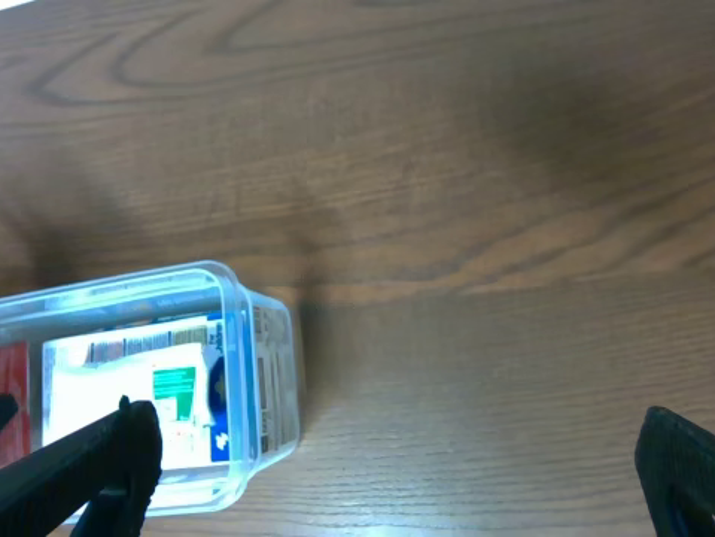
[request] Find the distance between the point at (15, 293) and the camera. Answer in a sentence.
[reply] The point at (15, 293) is at a depth of 45.1 cm.
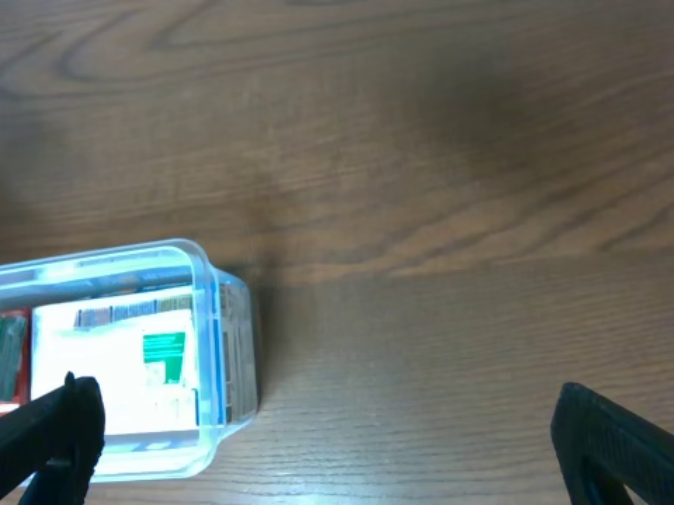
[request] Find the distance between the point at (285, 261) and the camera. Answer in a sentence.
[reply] The point at (285, 261) is at a depth of 35.5 cm.
